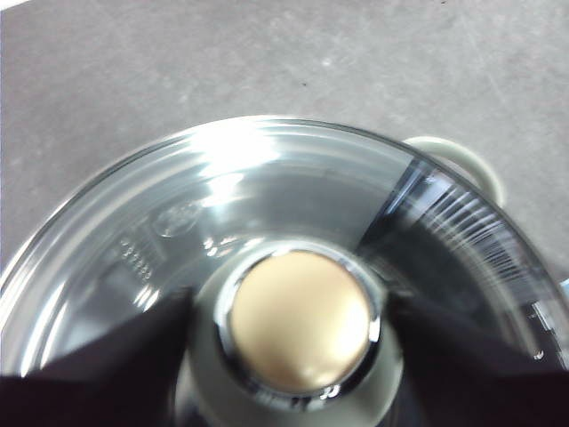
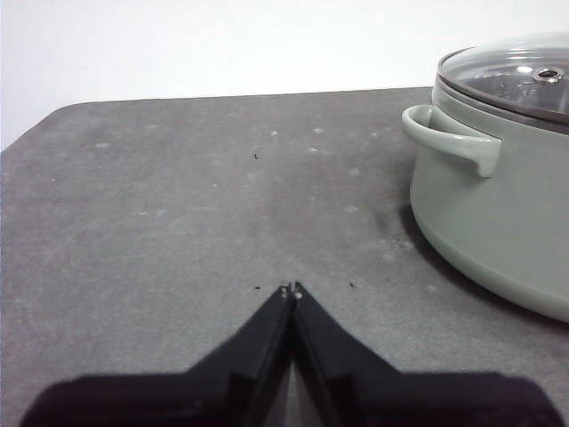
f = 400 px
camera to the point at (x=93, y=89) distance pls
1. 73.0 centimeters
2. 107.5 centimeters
1
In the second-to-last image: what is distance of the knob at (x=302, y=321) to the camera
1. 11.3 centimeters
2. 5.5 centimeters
1
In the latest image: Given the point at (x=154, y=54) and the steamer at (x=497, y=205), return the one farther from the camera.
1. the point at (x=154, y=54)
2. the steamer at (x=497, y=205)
1
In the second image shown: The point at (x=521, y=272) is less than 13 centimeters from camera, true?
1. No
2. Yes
1
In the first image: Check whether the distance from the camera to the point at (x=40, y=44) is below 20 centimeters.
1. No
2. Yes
1
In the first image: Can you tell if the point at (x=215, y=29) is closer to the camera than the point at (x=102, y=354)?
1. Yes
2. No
2
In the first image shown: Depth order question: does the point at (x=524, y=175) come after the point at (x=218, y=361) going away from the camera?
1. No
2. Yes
2
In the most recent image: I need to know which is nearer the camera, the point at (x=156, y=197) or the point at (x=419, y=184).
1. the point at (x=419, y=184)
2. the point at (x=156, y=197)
1
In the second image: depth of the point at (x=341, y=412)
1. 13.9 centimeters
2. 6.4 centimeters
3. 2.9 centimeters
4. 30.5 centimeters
2
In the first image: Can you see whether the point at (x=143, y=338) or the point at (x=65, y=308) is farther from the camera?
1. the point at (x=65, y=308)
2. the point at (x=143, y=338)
1
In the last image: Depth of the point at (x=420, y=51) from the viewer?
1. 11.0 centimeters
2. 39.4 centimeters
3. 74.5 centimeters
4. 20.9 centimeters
3
